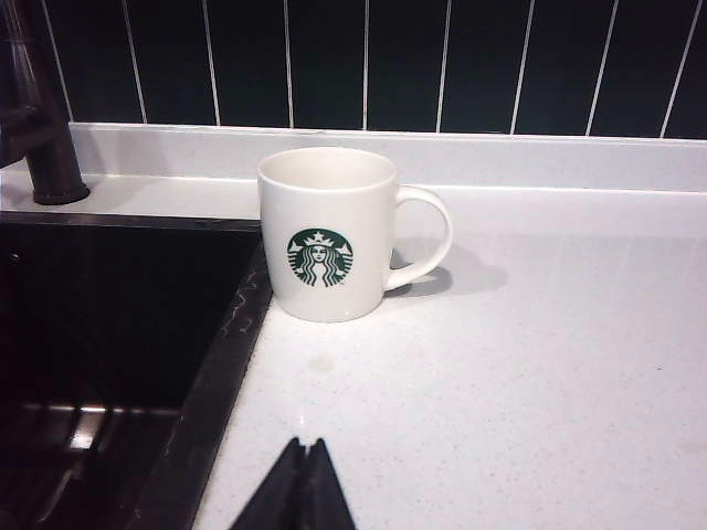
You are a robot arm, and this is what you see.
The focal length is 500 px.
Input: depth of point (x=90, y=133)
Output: around 53.1 centimeters
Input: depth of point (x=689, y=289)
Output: around 36.7 centimeters
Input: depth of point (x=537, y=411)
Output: around 25.8 centimeters
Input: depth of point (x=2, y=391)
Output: around 50.5 centimeters
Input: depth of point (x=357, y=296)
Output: around 31.5 centimeters
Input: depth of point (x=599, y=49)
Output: around 48.9 centimeters
